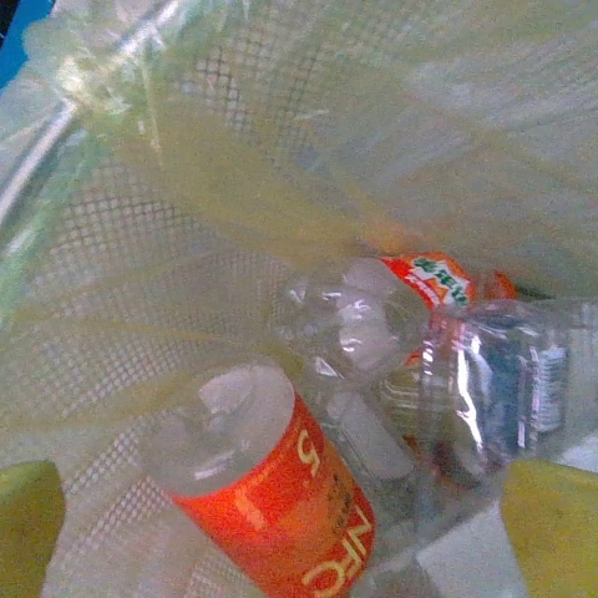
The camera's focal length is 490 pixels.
Prompt: What is the separation between the fingertips and the orange-labelled bottle near (272, 492) (centimetres)?
Response: 6.9 cm.

